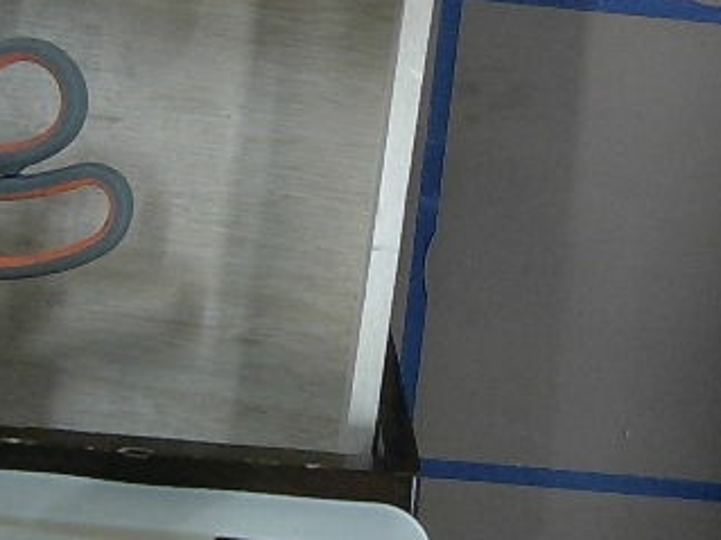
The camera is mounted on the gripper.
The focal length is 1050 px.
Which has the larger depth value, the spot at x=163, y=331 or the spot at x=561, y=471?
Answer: the spot at x=561, y=471
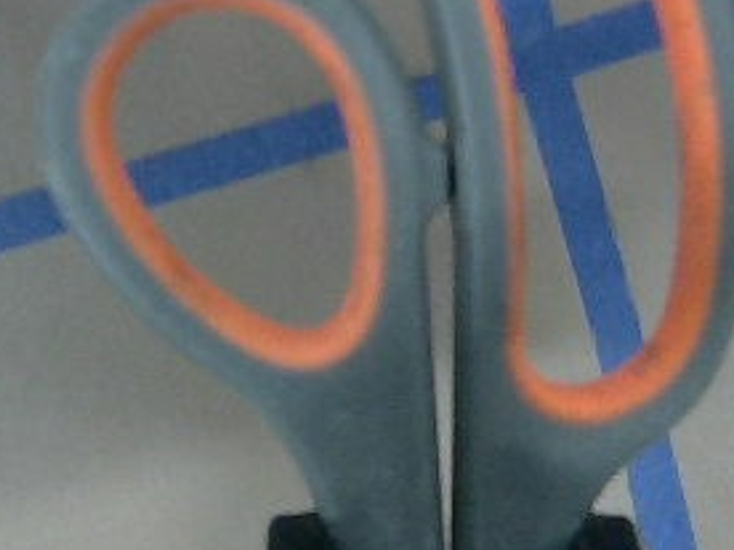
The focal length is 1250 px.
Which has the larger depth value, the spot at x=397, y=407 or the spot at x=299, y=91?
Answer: the spot at x=299, y=91
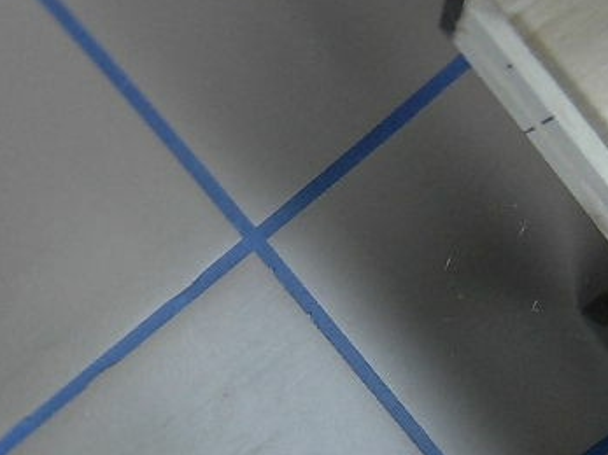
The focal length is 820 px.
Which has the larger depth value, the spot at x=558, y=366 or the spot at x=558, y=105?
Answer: the spot at x=558, y=366
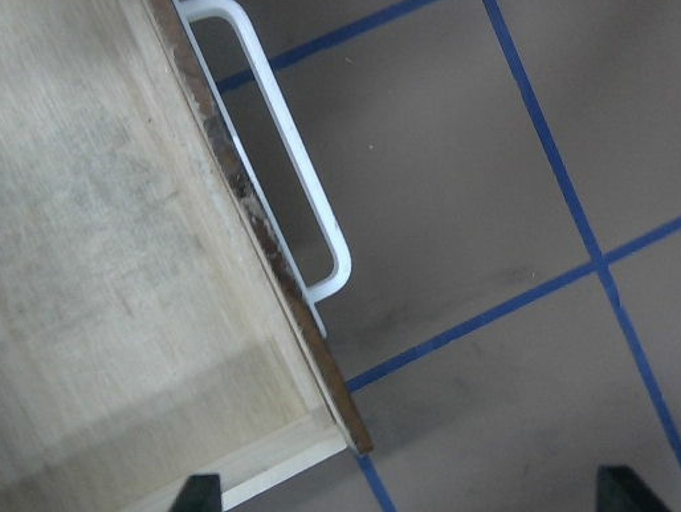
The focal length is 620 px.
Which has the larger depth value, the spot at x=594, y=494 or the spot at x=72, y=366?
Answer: the spot at x=594, y=494
